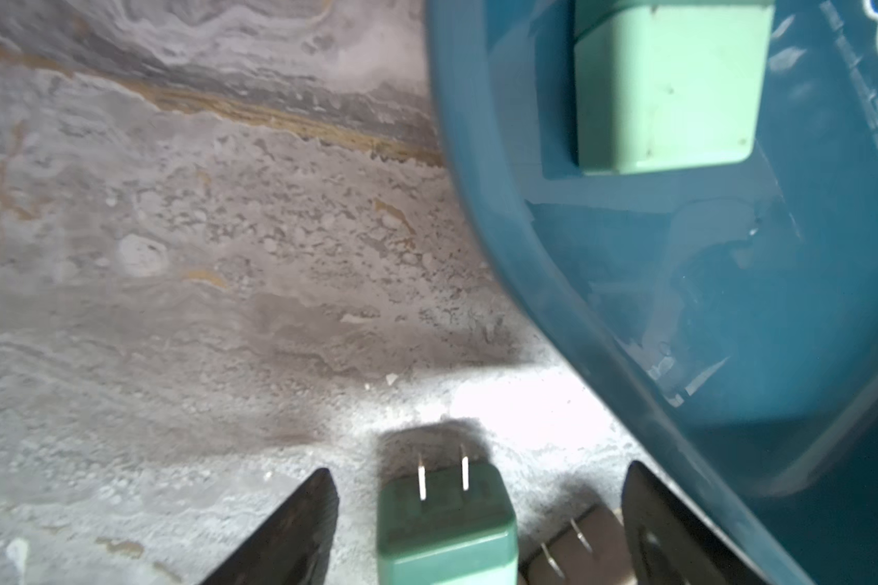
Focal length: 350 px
- the pink neighbour at <572, 550> L/R: right
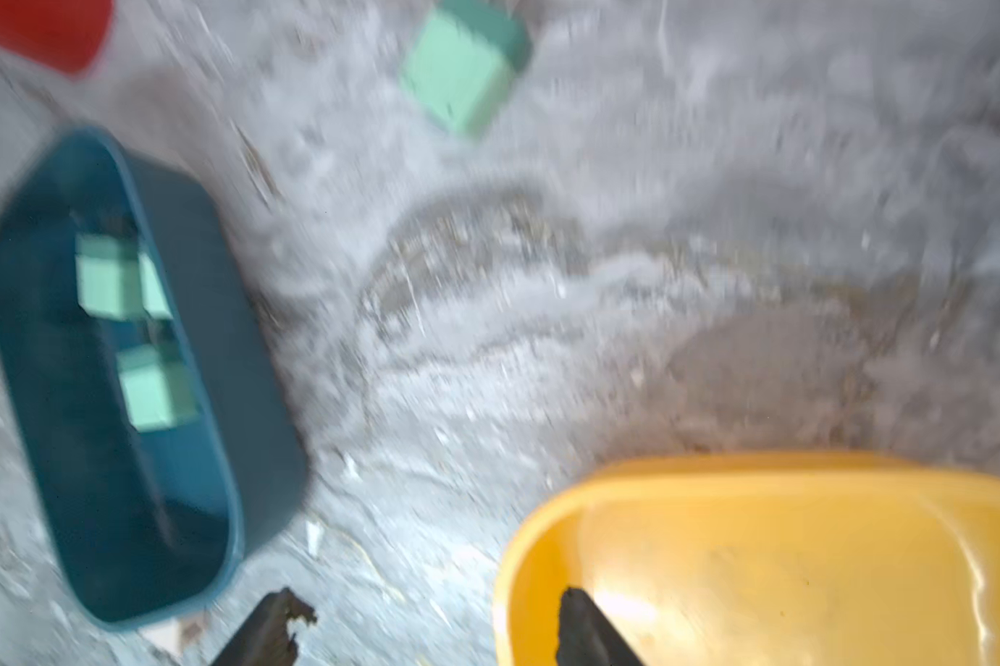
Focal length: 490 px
- the yellow tray at <815, 630> L/R: right
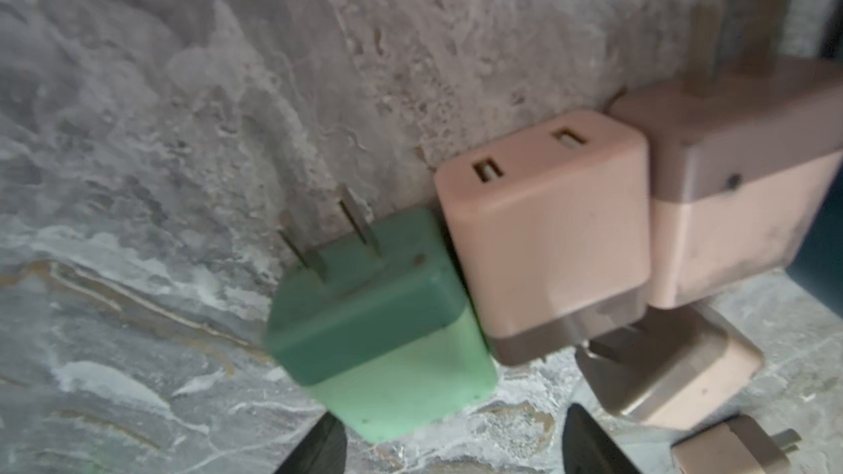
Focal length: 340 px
- the green plug at <381, 322> L/R: left
